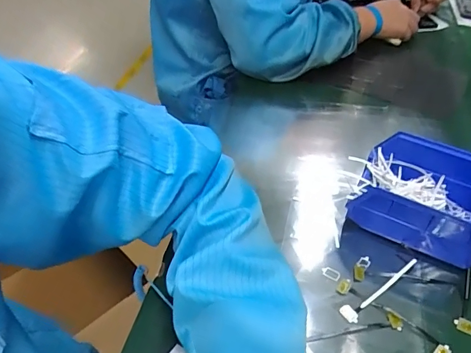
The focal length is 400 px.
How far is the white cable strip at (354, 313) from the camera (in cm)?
38.3
